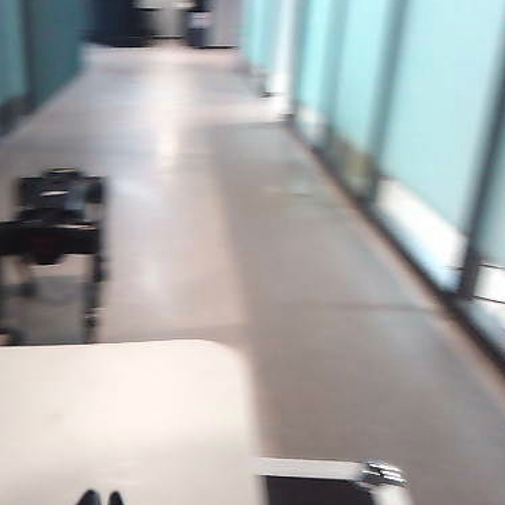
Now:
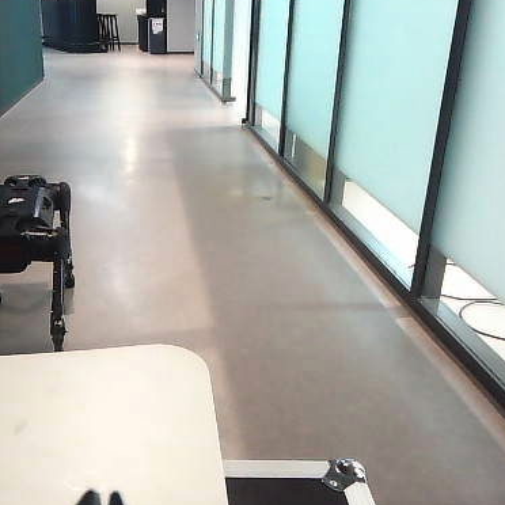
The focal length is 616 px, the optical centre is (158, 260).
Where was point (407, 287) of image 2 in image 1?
[446, 288]
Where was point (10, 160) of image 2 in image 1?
[48, 153]
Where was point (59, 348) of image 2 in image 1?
[92, 340]
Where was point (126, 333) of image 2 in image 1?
[159, 327]
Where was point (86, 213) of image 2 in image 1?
[121, 207]
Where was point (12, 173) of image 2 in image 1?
[50, 165]
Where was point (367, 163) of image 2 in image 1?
[410, 163]
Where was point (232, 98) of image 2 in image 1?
[273, 94]
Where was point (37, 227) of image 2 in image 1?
[74, 220]
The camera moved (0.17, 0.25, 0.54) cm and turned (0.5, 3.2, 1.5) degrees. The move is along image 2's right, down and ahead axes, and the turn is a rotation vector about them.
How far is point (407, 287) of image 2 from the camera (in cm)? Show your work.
In image 1: (446, 288)
Lens distortion: small
Without the rotation = (446, 288) rotated by (-0.5, -3.2, -1.5) degrees = (406, 286)
Parallax in x = 406 - 407 = -1 px, too small to triangulate
Estimated depth ≈ 219.7 cm
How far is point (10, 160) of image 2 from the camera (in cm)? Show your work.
In image 1: (48, 153)
Lens distortion: small
Without the rotation = (48, 153) rotated by (-0.5, -3.2, -1.5) degrees = (10, 161)
Parallax in y = 161 - 160 = 1 px, too small to triangulate
Estimated depth ≈ 410.6 cm
